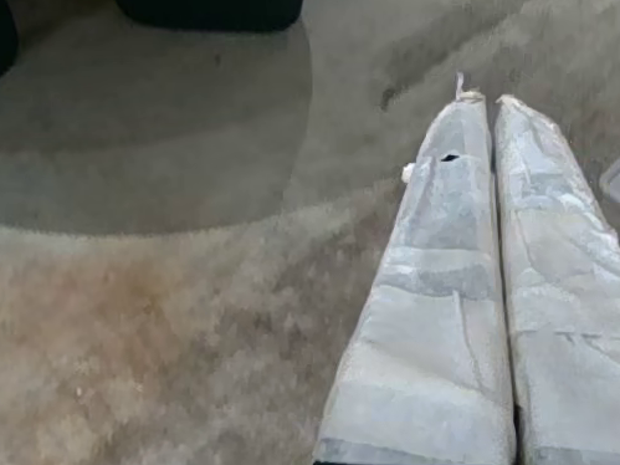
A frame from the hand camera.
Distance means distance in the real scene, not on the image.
The vector from point (37, 194) to point (214, 337) has a length of 27.9 cm.
With point (214, 337) set to zero depth, point (214, 141) sits at 15.0 cm.
Seen from the camera, of point (56, 445) and point (37, 194) the further one is point (37, 194).
Between point (214, 141) and point (206, 40), the distance is 18.4 cm.
Point (206, 40) lies at roughly 108.3 cm from the camera.
Along the camera's viewing axis, point (281, 134) is 98.1 cm out.
Measured in 3D, the distance from point (160, 23) to point (281, 134) is 25.6 cm.
Looking through the camera, point (160, 23) is about 108.9 cm away.
